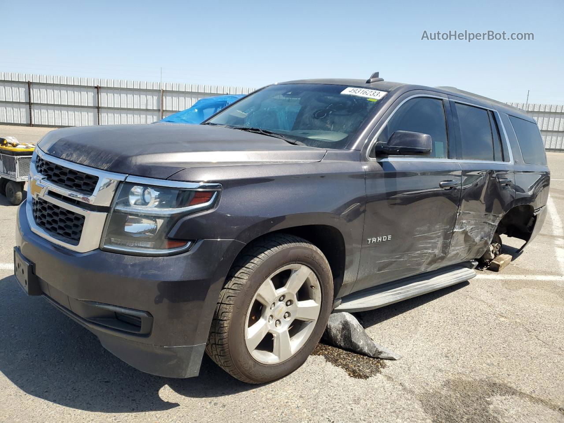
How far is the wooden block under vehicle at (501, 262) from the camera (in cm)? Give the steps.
Edge pixels: (491, 270), (509, 254)
Real span ≈ 29.8 cm
Span in pixels = √((509 − 491)² + (270 − 254)²) = 24 px
Focal length ≈ 460 px
Depth = focal length × real span ÷ span in pixels = 460 × 29.8 ÷ 24 = 571.2 cm
